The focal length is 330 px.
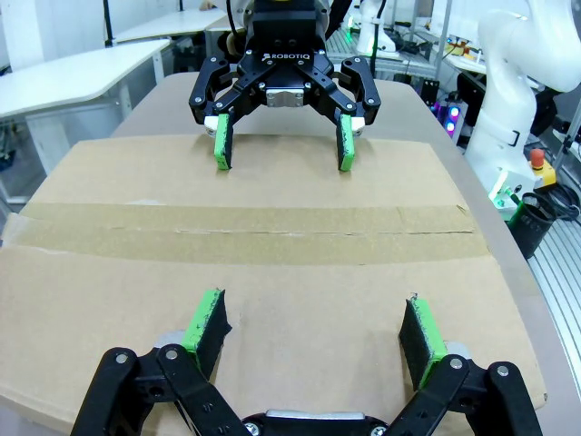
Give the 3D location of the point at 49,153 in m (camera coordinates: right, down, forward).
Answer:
(-1.308, -0.379, 1.418)

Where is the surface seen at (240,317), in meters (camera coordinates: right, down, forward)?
(-0.024, 0.044, 0.149)

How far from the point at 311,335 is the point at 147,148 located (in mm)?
209

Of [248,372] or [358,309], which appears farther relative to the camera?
[358,309]

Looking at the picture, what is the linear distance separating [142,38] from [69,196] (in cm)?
154.5

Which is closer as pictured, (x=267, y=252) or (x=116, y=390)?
(x=116, y=390)

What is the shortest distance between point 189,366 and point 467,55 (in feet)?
6.320

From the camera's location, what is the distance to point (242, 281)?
0.165 m

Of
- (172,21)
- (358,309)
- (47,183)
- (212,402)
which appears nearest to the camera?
(212,402)

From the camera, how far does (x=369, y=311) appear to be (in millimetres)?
154

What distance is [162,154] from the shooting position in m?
0.256

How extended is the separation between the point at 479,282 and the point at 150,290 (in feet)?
0.594

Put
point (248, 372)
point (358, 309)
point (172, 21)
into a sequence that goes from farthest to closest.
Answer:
point (172, 21) → point (358, 309) → point (248, 372)

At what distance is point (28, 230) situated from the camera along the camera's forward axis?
0.184 metres

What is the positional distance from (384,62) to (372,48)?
0.280 ft

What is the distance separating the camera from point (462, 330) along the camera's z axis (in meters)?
0.143

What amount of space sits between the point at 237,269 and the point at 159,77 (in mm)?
1549

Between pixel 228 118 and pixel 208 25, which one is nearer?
pixel 228 118

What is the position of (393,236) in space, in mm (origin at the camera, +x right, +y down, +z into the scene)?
(63, 8, 194)

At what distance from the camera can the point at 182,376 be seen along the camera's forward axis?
3.30 inches

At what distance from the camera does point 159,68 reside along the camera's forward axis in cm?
133.5

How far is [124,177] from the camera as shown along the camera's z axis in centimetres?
22.5

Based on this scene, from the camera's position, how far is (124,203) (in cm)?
20.8
